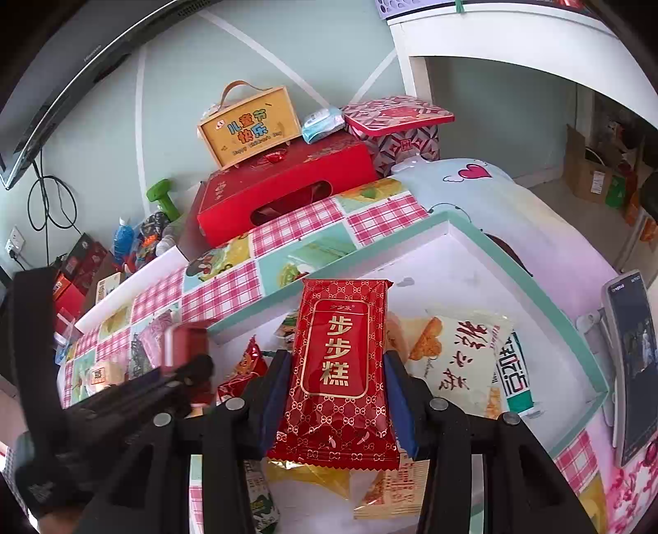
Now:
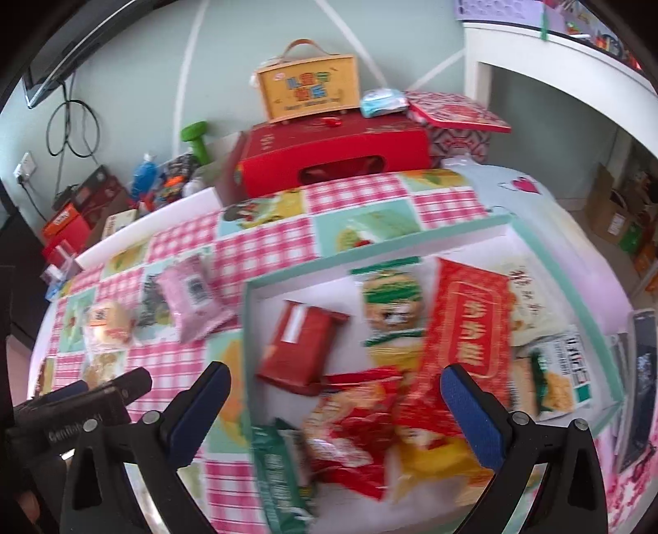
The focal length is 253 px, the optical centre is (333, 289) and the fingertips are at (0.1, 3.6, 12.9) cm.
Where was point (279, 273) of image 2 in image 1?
[229, 318]
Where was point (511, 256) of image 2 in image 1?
[453, 255]
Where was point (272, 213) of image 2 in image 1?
[224, 262]
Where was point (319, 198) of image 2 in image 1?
[263, 239]
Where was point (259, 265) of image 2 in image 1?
[217, 313]
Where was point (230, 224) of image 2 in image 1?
[192, 278]
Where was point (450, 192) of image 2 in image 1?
[387, 202]
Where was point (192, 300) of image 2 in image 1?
[166, 353]
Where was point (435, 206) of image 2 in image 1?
[371, 222]
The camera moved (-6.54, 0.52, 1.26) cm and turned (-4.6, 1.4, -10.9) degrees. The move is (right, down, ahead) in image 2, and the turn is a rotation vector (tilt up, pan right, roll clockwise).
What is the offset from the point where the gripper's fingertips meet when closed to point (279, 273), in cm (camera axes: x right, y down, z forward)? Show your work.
Same point in image 1: (229, 318)
Lens distortion: too large to triangulate
Depth ≈ 21.8 cm
Right of the camera = (x - centre x) * depth / focal length = (279 - 333) * 21.8 / 253 = -4.7 cm
Down from the camera = (y - centre y) * depth / focal length = (273 - 289) * 21.8 / 253 = -1.4 cm
From the fingertips = (right, down, depth) - fingertips = (-4.7, -1.4, 21.8) - (0.1, 3.6, 12.9) = (-4.8, -5.0, 8.9) cm
Between the fingers? no
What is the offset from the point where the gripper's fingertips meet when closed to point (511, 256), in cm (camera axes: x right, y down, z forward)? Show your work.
Same point in image 1: (453, 255)
Lens distortion: too large to triangulate
Depth ≈ 21.3 cm
Right of the camera ≈ 18.4 cm
Down from the camera ≈ -3.4 cm
From the fingertips = (right, down, depth) - fingertips = (18.4, -3.4, 21.3) - (0.1, 3.6, 12.9) = (18.3, -7.0, 8.4) cm
Between the fingers? no
